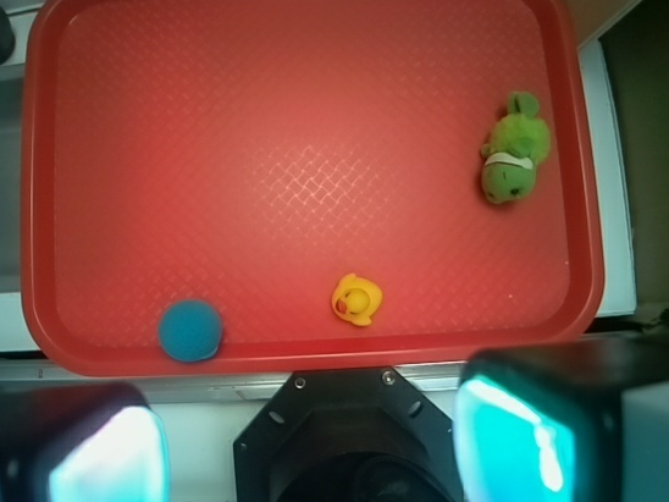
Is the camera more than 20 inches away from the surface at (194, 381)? no
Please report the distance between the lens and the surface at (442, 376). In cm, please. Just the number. 28.0
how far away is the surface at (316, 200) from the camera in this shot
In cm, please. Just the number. 29.1
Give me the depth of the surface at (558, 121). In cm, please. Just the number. 30.6
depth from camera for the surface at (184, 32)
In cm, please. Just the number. 29.3
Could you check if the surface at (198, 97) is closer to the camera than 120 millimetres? no
